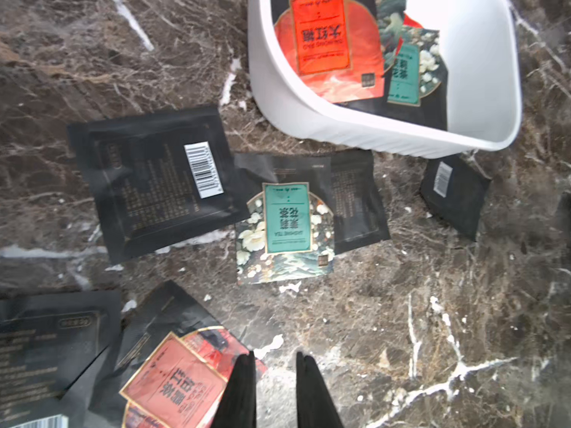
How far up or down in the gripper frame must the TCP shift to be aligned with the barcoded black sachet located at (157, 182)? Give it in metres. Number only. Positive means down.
-0.037
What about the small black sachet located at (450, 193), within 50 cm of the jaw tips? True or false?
True.
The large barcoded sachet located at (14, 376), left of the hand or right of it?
left
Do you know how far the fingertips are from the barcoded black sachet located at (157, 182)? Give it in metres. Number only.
0.126
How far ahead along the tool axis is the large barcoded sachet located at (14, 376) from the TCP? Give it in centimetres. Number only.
1.8
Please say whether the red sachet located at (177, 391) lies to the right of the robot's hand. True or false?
False.
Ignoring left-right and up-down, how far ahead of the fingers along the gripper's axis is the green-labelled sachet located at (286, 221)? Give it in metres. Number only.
0.109
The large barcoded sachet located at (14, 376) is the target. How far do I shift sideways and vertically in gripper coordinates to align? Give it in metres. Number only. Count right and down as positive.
-0.132, 0.032
